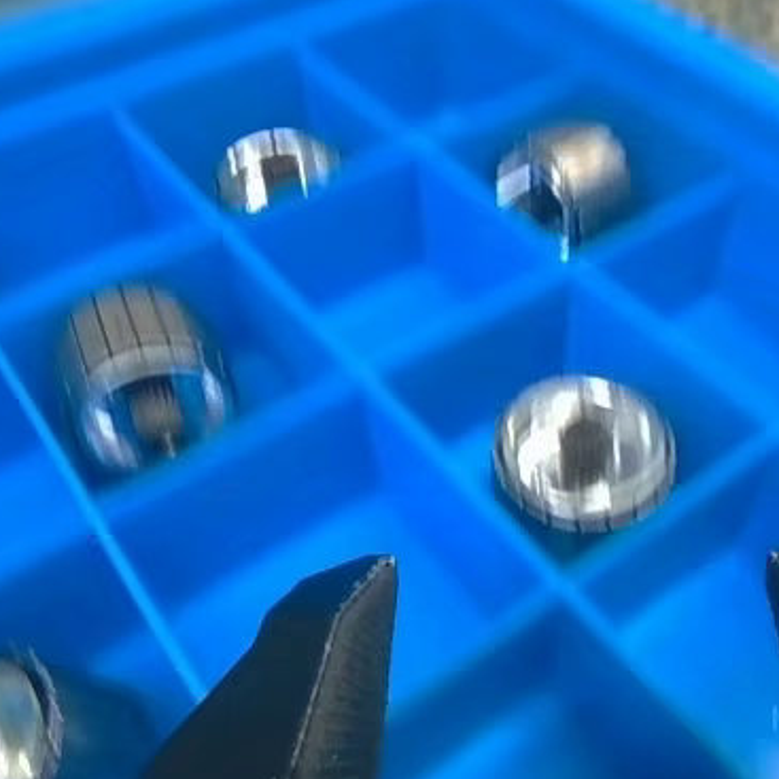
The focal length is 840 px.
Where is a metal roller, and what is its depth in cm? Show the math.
Pixel: (147, 385)
Edges: (69, 397), (214, 349)
Size in the image = √((214 - 69)² + (397 - 349)²) = 153 px
Physical size ≈ 2.9 cm
Distance = focal length × physical size / size in the image = 840 × 2.9 / 153 = 15.9 cm
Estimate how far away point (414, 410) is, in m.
0.167
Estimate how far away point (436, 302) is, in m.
0.206
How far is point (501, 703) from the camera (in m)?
0.141
